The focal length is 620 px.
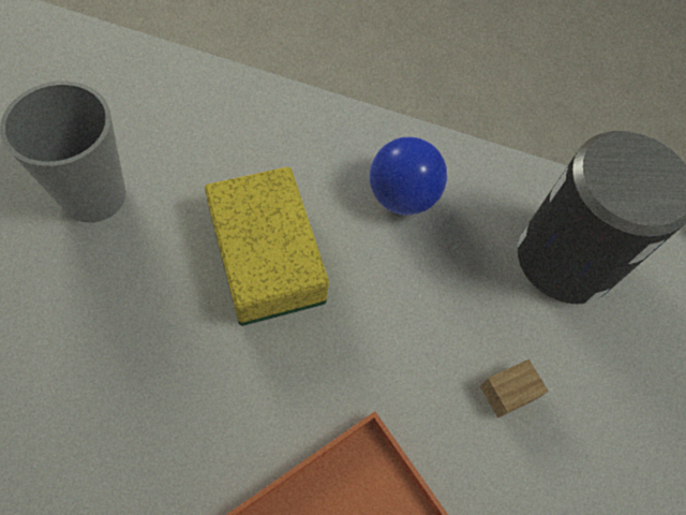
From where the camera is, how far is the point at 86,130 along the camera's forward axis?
17.04 inches

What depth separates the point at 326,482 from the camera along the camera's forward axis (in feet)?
1.250

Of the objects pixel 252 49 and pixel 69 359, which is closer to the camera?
pixel 69 359

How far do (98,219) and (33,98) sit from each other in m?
0.093

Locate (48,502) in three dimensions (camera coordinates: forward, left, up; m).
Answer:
(0.366, 0.174, -0.145)

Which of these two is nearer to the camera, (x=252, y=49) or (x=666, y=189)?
(x=666, y=189)

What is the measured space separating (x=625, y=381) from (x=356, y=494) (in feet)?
0.656

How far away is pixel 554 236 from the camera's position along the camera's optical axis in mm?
404

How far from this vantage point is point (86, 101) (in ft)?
1.340

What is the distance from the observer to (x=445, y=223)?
47.4 centimetres

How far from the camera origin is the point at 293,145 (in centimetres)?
49.6

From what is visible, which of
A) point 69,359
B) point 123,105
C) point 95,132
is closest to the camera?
point 69,359

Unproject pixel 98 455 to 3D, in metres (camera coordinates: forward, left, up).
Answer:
(0.380, 0.150, -0.121)

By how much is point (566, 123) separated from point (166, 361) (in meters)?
1.241

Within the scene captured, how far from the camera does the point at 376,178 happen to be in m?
0.442

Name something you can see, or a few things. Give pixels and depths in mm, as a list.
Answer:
- cup (63, 135): 432 mm
- ball (407, 175): 429 mm
- block (513, 388): 399 mm

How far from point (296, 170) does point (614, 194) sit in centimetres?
23.1

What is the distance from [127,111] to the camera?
499 millimetres
